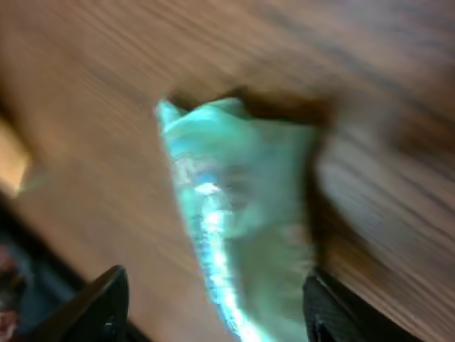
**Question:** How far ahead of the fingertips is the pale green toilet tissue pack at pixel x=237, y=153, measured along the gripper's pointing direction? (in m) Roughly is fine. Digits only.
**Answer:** 0.03

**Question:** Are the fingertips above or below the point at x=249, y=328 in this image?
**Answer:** Above

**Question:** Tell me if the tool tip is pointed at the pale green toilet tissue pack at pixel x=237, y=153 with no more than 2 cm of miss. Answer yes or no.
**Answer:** No

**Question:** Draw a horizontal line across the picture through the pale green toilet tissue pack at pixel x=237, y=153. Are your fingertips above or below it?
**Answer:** Below

